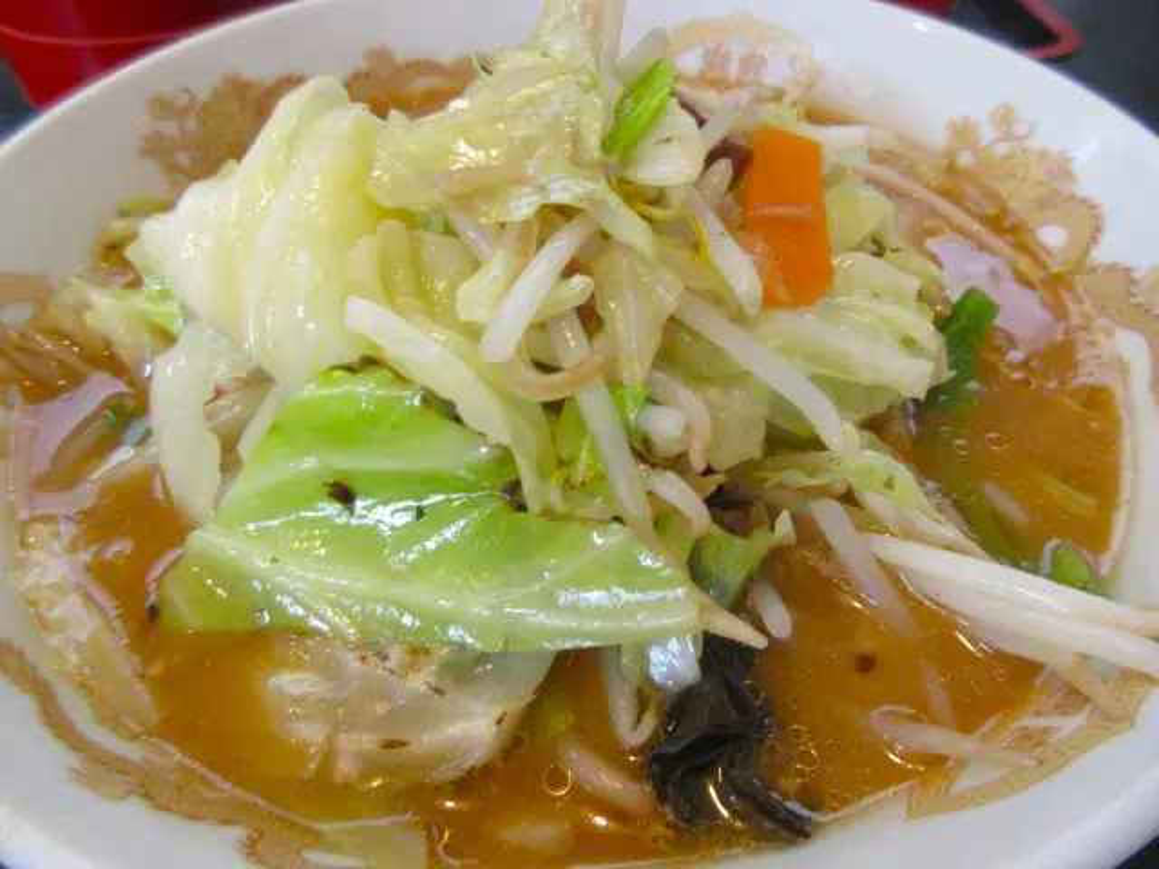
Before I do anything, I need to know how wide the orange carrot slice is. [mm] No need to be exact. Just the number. 13
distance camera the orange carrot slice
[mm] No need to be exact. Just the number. 250
